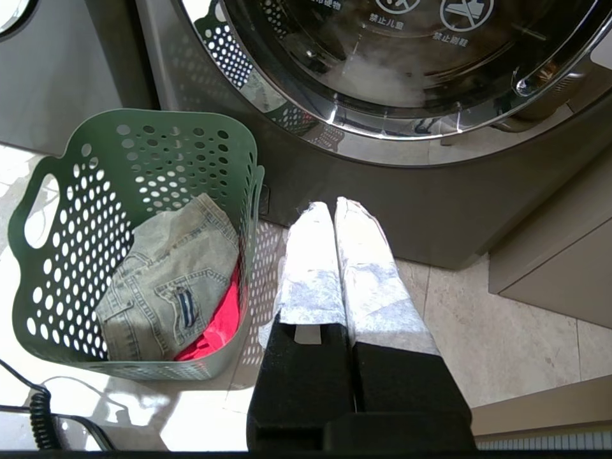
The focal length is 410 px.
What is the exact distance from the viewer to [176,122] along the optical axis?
650 millimetres

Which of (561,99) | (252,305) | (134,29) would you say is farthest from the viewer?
(252,305)

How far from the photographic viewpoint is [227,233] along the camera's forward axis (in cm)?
72.8

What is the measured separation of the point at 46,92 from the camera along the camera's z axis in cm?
74.0

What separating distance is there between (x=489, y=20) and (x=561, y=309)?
0.666 m

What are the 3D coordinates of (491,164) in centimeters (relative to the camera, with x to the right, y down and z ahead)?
(26.6, -9.4, 60.0)

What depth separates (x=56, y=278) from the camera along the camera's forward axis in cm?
54.9

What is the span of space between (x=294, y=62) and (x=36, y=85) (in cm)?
50.4

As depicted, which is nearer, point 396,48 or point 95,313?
point 396,48

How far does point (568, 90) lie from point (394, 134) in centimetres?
20.5

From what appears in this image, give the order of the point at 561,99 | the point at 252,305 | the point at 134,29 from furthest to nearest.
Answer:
1. the point at 252,305
2. the point at 134,29
3. the point at 561,99

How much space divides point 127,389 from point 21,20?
1.992 ft

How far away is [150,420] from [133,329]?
18.7 cm

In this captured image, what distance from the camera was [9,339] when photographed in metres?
0.726

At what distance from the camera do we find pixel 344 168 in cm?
68.0

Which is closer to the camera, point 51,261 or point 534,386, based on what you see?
point 51,261

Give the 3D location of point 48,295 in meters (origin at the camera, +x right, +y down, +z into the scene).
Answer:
(-0.333, 0.085, 0.531)

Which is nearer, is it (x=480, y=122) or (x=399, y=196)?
(x=480, y=122)

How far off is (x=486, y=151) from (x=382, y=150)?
0.458 feet

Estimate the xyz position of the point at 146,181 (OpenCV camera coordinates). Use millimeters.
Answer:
(-289, -88, 748)

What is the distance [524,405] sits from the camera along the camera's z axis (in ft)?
1.641

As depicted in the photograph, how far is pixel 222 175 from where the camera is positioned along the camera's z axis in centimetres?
74.9

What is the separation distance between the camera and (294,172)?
72.8cm
